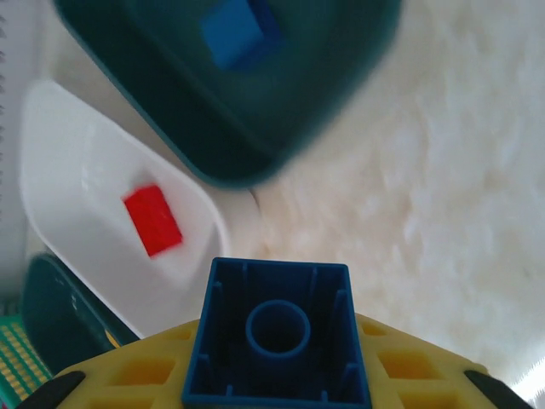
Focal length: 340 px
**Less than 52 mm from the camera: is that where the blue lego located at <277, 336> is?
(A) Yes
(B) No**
B

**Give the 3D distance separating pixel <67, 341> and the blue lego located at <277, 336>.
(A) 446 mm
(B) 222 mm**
A

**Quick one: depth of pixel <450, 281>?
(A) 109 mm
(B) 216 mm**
B

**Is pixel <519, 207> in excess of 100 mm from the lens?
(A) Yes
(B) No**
A

